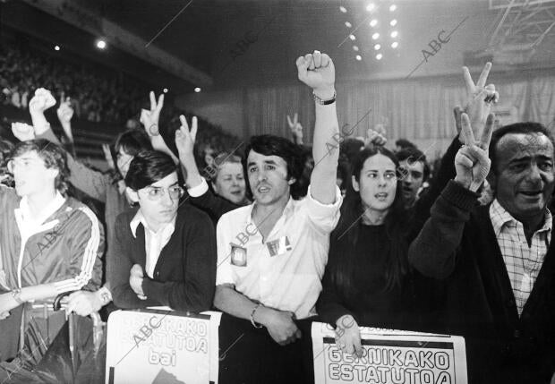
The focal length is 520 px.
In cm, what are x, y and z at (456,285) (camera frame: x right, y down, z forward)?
(66, 34, 191)

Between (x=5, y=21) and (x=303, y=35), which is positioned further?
(x=5, y=21)

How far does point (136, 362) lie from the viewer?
2355 mm

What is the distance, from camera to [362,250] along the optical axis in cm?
198

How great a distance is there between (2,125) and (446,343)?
2.25 m

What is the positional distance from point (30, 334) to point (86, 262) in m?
0.45

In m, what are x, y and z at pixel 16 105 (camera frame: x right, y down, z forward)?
(-1.27, -0.42, 2.51)

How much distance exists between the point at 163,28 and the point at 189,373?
1533 millimetres

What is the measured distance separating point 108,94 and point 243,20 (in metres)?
0.73

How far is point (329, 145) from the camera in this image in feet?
6.57

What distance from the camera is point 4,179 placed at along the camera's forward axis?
2.54m

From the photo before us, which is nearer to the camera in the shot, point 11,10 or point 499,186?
point 499,186

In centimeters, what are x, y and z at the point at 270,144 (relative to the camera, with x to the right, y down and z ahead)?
(-3, -19, 211)

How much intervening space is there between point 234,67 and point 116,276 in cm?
108

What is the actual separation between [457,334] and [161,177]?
1370mm

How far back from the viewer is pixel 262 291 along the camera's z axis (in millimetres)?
2104

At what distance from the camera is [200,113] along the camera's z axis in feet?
7.34

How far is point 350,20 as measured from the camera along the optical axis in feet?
6.72

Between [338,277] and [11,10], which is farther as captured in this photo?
[11,10]

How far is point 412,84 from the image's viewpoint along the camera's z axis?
198 centimetres

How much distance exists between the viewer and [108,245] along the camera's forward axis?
2426 mm
